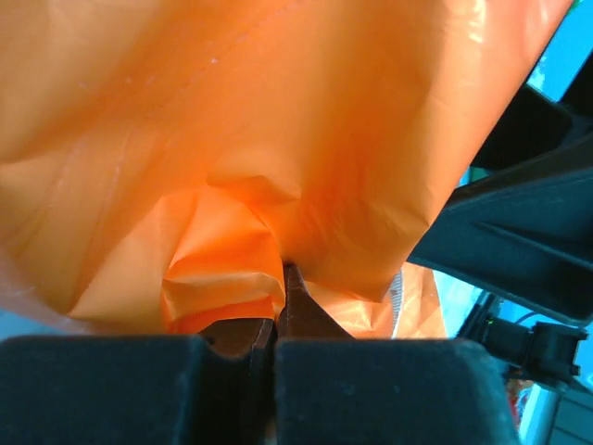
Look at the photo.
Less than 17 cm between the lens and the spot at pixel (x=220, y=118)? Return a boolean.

true

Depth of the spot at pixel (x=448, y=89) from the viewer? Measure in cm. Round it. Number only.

9

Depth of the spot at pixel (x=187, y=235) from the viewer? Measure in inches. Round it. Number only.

4

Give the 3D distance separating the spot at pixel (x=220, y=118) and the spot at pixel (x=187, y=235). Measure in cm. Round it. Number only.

4

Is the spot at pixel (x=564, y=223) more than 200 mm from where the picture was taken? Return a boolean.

false

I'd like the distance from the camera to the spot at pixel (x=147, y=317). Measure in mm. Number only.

112

